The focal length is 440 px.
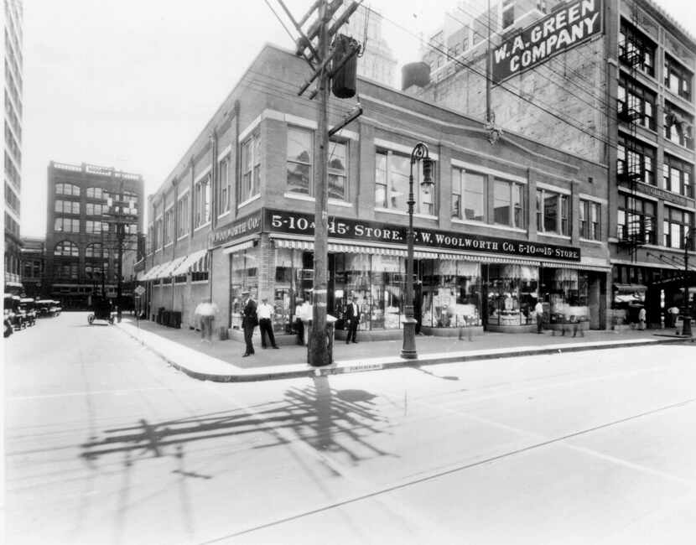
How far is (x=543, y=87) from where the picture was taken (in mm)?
27797

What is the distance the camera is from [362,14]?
94.5ft

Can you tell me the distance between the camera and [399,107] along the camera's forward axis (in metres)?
17.4

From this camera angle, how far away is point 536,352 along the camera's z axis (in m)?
14.5

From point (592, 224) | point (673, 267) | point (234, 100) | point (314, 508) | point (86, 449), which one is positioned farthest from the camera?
point (673, 267)

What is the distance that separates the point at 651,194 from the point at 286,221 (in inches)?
1010

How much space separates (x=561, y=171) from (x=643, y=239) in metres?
7.64

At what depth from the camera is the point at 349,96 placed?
10148 millimetres

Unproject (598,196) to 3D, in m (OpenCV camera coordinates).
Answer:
(14.33, -4.34, 24.95)

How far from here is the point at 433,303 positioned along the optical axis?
19.0m

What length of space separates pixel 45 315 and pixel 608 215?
46.5 meters

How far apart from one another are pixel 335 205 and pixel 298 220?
72.2 inches

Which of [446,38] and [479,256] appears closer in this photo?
[479,256]

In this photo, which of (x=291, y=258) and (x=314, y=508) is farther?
(x=291, y=258)

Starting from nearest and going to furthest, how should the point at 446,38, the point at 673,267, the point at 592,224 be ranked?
the point at 592,224 < the point at 673,267 < the point at 446,38

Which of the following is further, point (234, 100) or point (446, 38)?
point (446, 38)

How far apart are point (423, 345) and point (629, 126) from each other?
2175cm

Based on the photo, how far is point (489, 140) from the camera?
20.3 m

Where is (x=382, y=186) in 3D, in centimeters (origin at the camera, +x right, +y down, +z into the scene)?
(136, -336, 1706)

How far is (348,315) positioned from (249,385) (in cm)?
734

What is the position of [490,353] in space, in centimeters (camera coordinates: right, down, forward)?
(437, 249, 1341)

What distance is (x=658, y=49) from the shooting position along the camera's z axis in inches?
1135

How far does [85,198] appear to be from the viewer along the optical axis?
7650cm
